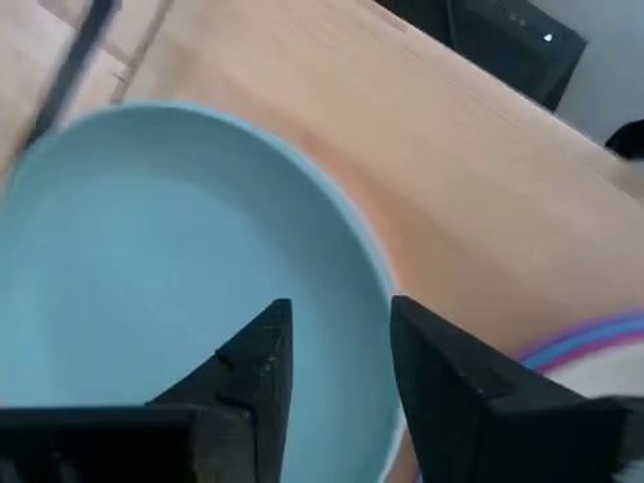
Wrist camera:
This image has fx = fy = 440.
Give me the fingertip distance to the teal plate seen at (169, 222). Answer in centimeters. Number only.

9.6

